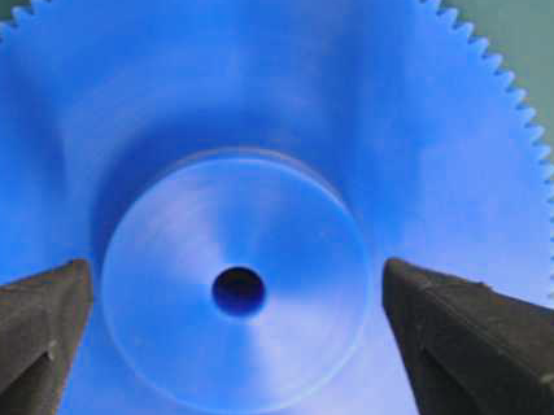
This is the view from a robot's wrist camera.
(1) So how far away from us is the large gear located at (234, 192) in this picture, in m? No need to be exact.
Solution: 0.18 meters
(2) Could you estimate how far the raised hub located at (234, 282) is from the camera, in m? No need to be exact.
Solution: 0.20 meters
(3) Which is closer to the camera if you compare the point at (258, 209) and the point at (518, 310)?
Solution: The point at (518, 310)
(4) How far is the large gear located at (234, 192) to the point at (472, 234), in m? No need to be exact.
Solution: 0.06 meters
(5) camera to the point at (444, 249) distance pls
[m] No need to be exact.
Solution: 0.20 meters
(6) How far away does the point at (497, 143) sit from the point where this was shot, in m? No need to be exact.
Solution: 0.19 meters
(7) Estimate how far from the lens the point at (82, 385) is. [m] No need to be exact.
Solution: 0.20 meters
